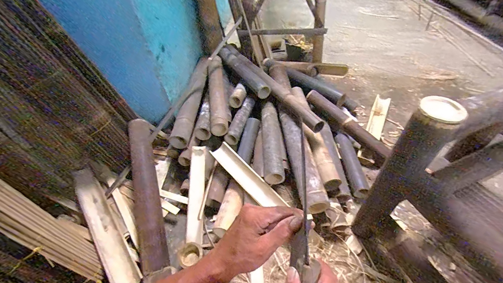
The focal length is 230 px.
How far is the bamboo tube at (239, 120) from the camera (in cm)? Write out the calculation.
Edge pixels: (252, 97), (229, 144)
True size ≈ 22.7 cm
Size in the image = √((252 − 229)² + (144 − 97)²) = 52 px
Distance from the camera = focal length × true size ÷ size in the image = 230 × 22.7 ÷ 52 = 100.4 cm
